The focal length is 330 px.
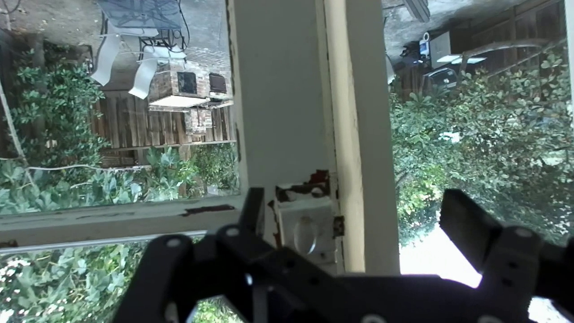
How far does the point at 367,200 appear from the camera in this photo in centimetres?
29.3

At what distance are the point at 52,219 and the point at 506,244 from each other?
9.04 inches

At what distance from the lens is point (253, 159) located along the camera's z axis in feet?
0.610

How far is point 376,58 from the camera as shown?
0.294m

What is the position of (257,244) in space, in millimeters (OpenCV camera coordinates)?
(-11, 26, 107)

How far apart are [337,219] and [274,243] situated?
4.0 centimetres

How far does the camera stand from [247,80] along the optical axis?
18.5 centimetres

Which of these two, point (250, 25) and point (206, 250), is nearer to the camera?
point (206, 250)

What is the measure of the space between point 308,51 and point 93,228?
0.525 feet

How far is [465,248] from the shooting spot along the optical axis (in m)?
0.138

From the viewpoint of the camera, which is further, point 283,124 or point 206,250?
point 283,124

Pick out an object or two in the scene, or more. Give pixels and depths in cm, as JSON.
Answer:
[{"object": "latch plate", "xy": [309, 229], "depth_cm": 16.4}]

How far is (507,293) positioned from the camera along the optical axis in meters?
0.079

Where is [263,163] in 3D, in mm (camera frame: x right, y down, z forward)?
(-15, 0, 186)

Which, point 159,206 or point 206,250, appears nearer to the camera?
point 206,250

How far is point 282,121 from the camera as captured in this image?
0.186m

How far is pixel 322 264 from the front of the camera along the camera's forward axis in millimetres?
188

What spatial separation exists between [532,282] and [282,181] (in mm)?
124
